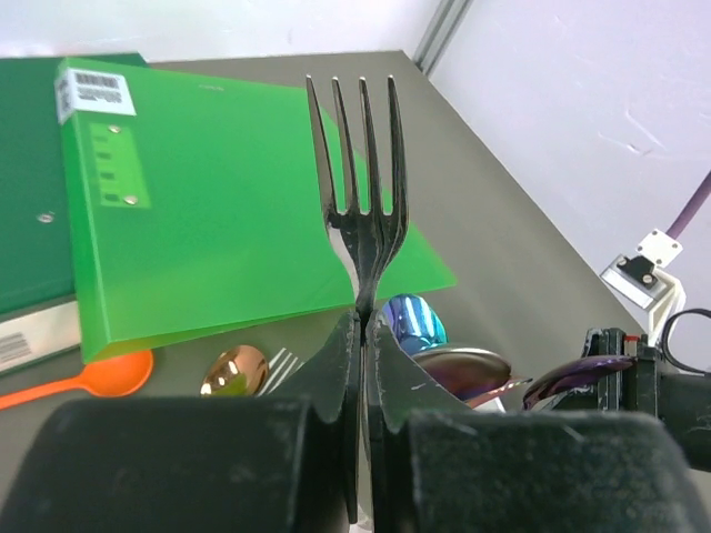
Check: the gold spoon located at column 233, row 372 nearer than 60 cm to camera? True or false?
True.
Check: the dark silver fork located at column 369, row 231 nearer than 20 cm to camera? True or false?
True.
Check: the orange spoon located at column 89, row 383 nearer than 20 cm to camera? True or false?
False.
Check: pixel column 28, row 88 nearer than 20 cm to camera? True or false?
False.
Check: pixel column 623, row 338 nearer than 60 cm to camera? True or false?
True.
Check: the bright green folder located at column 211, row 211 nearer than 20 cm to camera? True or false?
False.
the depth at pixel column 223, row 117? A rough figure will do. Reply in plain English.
Roughly 40 cm.
